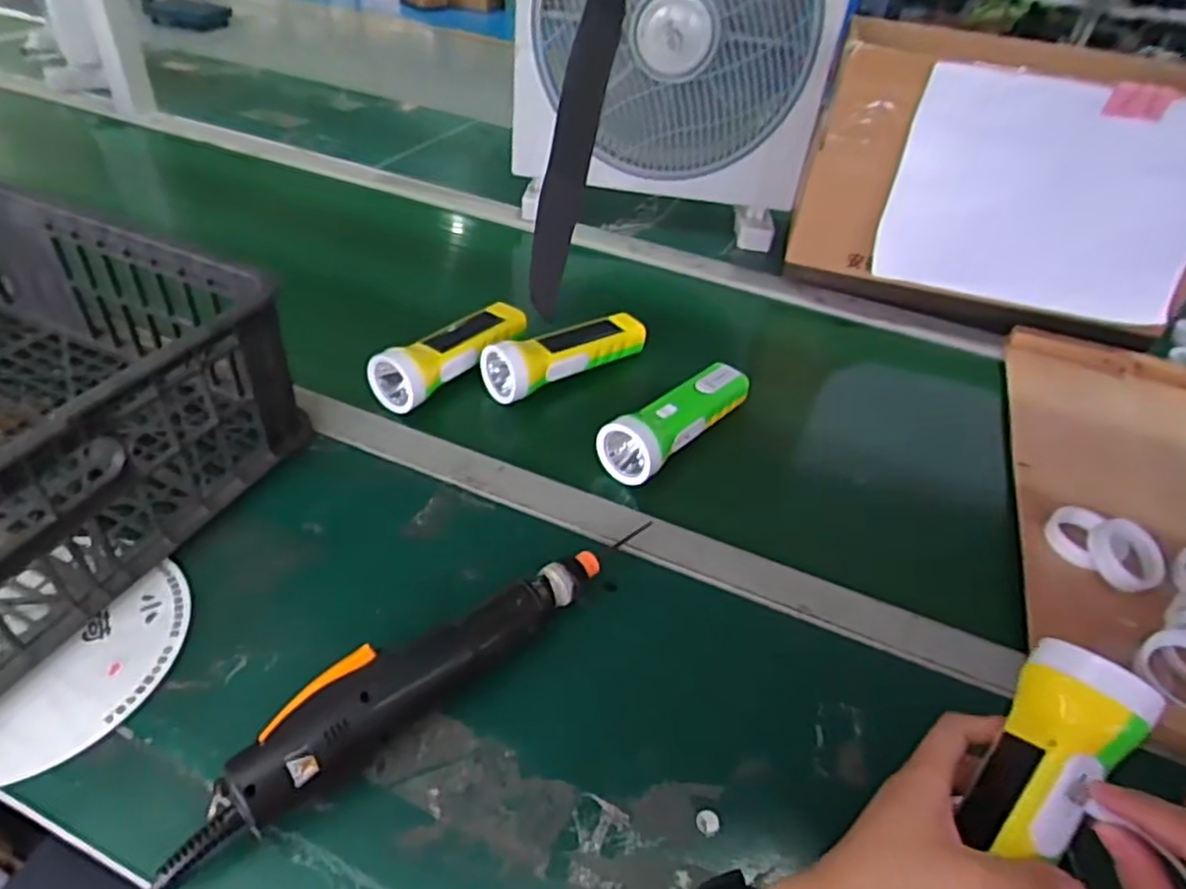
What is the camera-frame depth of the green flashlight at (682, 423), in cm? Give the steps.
Opposite edges: (605, 471), (733, 367)
True span parallel to the image plane ≈ 14.5 cm
Span in the image = √((733 − 605)² + (471 − 367)²) = 165 px
Focal length ≈ 700 px
Depth = focal length × true span ÷ span in the image = 700 × 14.5 ÷ 165 = 61.5 cm
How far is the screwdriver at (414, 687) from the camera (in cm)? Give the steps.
Opposite edges: (209, 822), (570, 556)
True span parallel to the image plane ≈ 26.7 cm
Span in the image = √((570 − 209)² + (822 − 556)²) = 448 px
Depth = focal length × true span ÷ span in the image = 700 × 26.7 ÷ 448 = 41.7 cm
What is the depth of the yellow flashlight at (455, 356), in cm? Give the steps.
Opposite edges: (372, 393), (527, 317)
True span parallel to the image plane ≈ 16.4 cm
Span in the image = √((527 − 372)² + (393 − 317)²) = 173 px
Depth = focal length × true span ÷ span in the image = 700 × 16.4 ÷ 173 = 66.4 cm
